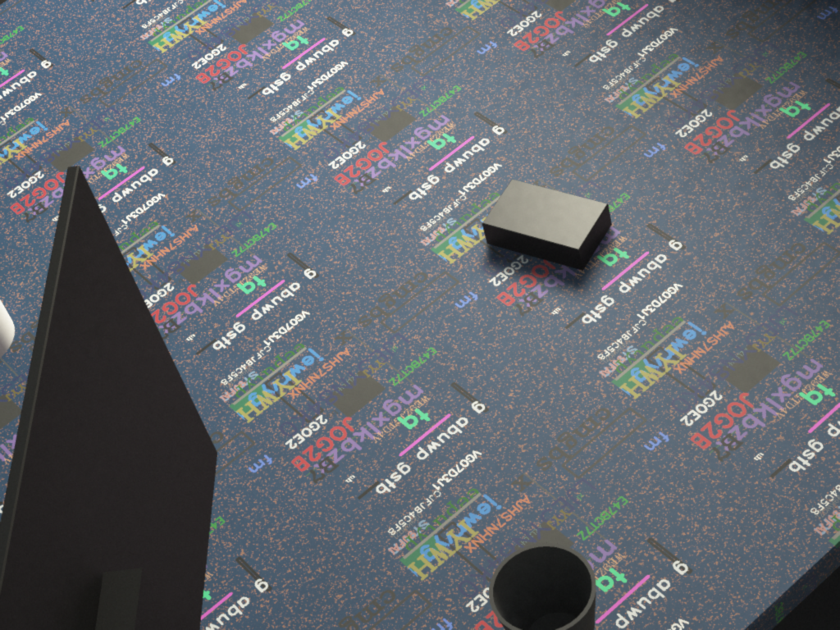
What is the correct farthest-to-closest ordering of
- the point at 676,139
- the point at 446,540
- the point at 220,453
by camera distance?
1. the point at 676,139
2. the point at 220,453
3. the point at 446,540

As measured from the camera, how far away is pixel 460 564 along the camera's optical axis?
1416 mm

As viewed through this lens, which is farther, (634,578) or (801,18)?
(801,18)

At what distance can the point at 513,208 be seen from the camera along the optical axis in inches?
63.55

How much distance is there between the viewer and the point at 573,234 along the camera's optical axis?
1.580m

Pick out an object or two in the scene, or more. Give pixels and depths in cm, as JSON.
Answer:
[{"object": "box", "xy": [547, 224], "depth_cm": 159.4}]

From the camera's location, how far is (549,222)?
1.594 m

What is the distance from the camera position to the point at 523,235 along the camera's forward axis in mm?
1592

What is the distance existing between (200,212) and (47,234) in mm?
152

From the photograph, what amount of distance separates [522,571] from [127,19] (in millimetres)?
886

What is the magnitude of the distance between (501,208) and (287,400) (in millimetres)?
256

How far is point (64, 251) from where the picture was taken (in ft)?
3.730

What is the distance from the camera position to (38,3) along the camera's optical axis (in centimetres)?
200.2

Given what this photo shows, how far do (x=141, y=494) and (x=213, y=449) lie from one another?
0.615 ft

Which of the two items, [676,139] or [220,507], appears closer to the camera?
[220,507]

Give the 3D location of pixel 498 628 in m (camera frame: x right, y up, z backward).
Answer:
(0.059, -0.235, -1.372)

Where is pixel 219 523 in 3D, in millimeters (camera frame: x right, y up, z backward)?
(-163, -170, -1489)

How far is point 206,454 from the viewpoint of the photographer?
1388 mm
